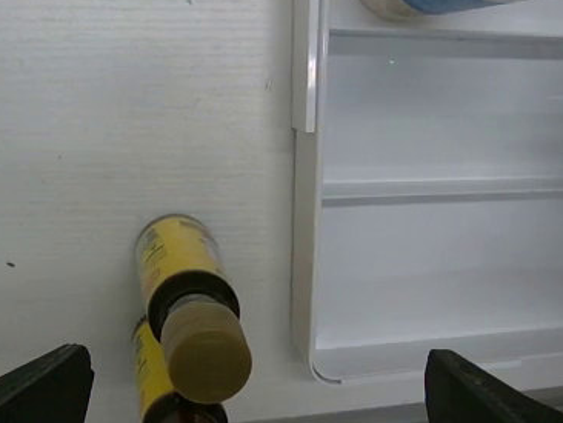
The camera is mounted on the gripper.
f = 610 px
How far is the fingertip position from the white tray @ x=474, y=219 (inches)?
Answer:
The distance from the fingertips to the white tray is 10.2 inches.
